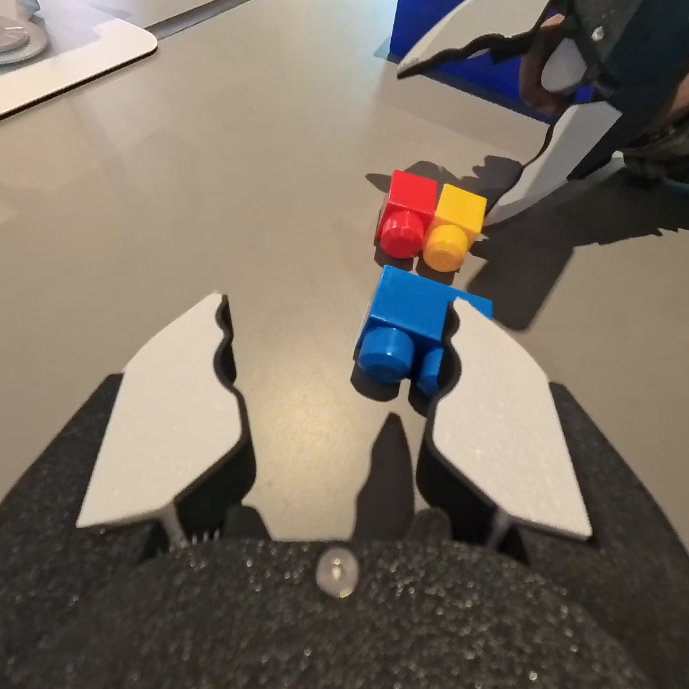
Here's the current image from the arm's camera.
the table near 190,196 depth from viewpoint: 23.8 centimeters.
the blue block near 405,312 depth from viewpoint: 18.4 centimeters.
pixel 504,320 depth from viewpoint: 23.8 centimeters.
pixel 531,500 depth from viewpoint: 6.5 centimeters.
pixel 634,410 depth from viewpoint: 22.1 centimeters.
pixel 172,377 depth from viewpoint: 8.7 centimeters.
